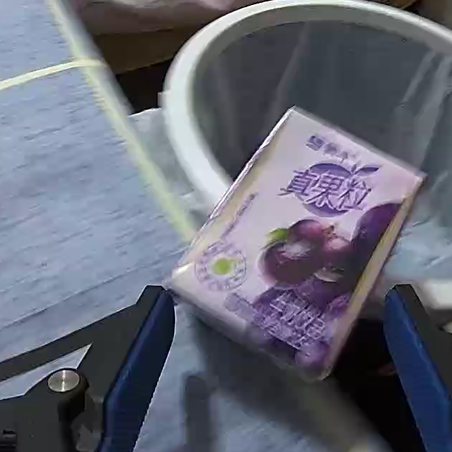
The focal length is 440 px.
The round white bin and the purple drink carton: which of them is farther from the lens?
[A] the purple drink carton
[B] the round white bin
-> [B]
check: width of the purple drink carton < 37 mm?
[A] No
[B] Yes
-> [A]
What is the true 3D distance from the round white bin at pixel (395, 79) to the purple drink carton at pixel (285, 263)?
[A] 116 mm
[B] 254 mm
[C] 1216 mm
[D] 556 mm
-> [B]
